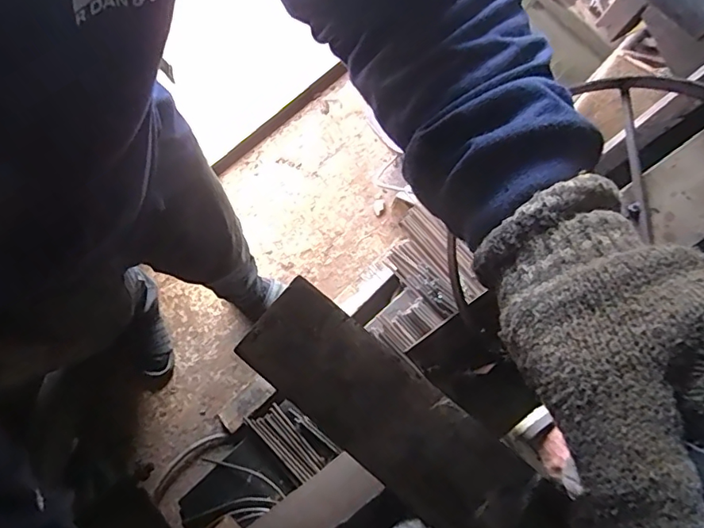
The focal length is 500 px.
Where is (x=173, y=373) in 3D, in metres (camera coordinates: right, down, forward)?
(-0.430, 0.260, 1.167)

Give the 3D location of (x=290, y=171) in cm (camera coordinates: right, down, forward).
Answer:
(-17.1, -24.9, 133.1)

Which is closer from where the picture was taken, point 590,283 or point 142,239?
point 590,283

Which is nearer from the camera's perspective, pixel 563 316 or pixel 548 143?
pixel 563 316

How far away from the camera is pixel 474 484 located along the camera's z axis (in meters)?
0.23

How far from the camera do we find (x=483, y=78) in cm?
24.7

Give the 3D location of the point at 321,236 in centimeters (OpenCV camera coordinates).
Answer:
(-8.5, -7.2, 129.9)

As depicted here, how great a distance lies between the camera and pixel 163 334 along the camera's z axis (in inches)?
46.45

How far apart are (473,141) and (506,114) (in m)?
0.02

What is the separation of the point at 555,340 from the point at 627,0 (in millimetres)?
681

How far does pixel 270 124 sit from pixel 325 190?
0.24 m

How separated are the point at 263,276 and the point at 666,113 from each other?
947 mm

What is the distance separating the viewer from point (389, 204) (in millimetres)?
1324

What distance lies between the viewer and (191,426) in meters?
1.14

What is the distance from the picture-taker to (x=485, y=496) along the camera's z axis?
232 mm

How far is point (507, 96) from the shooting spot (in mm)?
235

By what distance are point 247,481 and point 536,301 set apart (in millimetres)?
694

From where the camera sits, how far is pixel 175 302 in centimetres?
121.3

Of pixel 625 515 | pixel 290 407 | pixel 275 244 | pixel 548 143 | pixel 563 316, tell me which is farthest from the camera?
pixel 275 244

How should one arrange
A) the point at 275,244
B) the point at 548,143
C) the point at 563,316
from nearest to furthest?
the point at 563,316, the point at 548,143, the point at 275,244

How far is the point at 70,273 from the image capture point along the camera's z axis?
356mm

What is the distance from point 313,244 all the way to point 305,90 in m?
0.41

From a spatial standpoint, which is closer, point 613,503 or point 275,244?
point 613,503
